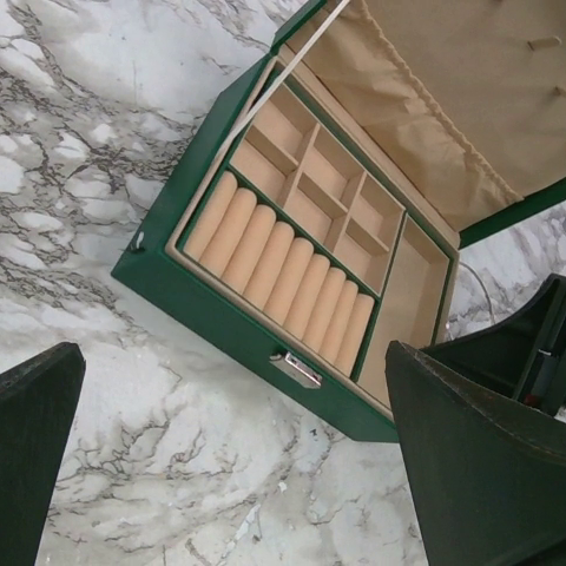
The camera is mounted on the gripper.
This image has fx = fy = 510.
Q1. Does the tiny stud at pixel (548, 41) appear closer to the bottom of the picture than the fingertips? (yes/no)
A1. no

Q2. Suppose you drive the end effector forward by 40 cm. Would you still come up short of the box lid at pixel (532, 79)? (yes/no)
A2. no

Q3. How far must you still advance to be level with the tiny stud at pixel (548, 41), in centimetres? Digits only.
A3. 23.6

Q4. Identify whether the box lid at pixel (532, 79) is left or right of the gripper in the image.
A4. right

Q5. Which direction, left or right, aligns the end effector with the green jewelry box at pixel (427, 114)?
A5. right

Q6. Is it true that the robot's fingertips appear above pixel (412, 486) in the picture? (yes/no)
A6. yes

